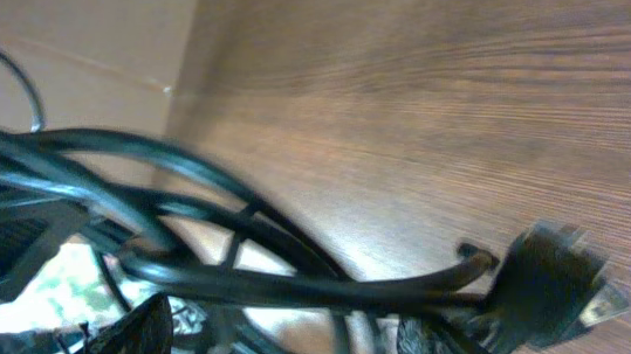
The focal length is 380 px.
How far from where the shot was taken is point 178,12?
0.878 metres

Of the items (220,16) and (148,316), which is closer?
(148,316)

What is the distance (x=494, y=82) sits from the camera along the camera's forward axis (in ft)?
0.984

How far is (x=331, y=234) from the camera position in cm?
40.0

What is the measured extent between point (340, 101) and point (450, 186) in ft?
0.564

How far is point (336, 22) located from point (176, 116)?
1.730 ft

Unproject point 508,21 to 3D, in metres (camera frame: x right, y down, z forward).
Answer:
(0.148, -0.120, 0.300)

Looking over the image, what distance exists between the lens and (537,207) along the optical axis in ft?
0.853

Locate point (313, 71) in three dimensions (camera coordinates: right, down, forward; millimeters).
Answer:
(-4, -133, 482)

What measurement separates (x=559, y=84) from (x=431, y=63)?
0.359 ft

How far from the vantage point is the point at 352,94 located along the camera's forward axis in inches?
16.48

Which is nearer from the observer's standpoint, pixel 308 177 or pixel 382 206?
pixel 382 206

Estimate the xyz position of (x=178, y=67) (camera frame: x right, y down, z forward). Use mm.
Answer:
(-334, -268, 901)

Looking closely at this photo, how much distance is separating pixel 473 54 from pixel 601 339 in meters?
0.215

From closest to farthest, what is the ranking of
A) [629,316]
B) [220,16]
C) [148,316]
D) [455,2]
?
[148,316]
[629,316]
[455,2]
[220,16]

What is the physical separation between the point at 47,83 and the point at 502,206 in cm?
86.0

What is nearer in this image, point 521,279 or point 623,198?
point 521,279

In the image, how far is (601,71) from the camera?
0.249m

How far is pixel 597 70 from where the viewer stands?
250mm

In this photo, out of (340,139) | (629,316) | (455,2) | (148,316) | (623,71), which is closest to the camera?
(148,316)

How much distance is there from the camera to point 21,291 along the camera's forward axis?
0.159 metres

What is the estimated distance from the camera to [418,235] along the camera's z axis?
0.324m

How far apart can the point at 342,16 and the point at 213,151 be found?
1.083 feet
